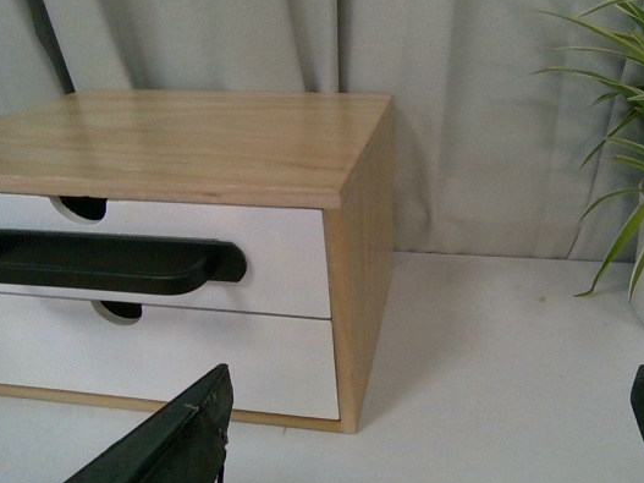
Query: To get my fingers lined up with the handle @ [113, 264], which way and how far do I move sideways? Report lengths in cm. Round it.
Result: 17 left
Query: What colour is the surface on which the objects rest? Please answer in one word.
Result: White
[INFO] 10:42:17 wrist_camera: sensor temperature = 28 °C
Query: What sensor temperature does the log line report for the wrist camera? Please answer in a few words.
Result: 28 °C
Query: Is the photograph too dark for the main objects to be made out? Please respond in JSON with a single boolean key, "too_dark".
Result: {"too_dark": false}
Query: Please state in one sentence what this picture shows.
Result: The picture shows a wooden unit with two drawers and a long black handle, standing in front of a curtain, with part of a leafy plant at the right edge and dark gripper fingers in the foreground.
